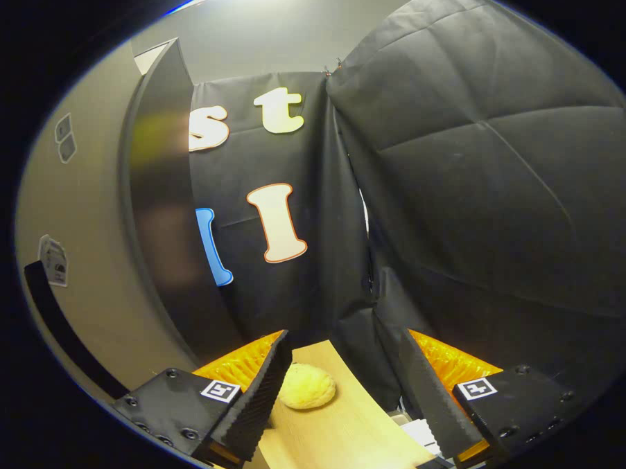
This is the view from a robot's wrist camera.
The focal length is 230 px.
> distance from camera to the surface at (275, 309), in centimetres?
The surface at (275, 309) sits about 78.9 centimetres away.
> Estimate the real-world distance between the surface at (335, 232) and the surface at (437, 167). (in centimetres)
Roughly 49.9 centimetres in a straight line.
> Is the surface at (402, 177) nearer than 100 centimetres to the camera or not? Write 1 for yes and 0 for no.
1
